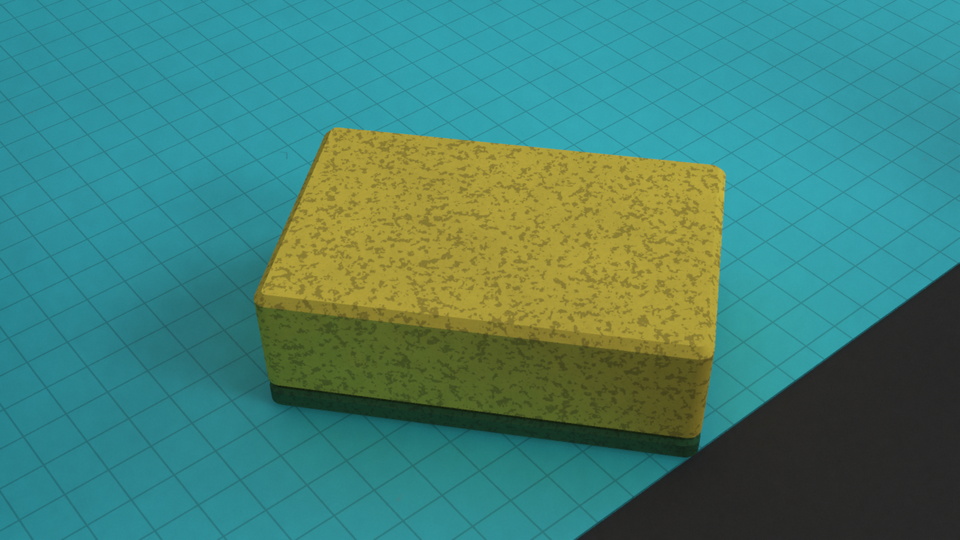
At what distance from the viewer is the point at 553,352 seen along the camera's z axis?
0.280m

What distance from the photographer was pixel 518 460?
11.72 inches

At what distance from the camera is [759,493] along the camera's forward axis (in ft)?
0.955

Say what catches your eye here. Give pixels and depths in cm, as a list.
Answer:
- sponge (499, 290): 28.7 cm

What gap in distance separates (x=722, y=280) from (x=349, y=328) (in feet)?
0.357

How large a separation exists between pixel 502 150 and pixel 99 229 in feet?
0.391

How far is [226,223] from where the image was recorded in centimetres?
36.0

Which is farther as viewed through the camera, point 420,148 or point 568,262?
point 420,148

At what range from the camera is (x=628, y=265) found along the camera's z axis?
293 millimetres

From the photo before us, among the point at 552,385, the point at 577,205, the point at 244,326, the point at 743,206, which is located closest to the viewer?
the point at 552,385

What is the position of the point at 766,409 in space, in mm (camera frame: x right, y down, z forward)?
(69, 34, 309)

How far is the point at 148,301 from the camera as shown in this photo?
1.108 feet

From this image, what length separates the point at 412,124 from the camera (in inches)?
15.47

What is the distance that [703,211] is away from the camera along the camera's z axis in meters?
0.306

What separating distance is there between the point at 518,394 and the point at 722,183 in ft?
0.247

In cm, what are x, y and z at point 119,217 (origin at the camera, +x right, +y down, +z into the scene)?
(-10.2, -1.5, 36.3)

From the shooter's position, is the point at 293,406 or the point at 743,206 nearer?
the point at 293,406

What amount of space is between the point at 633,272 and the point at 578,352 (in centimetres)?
2.5
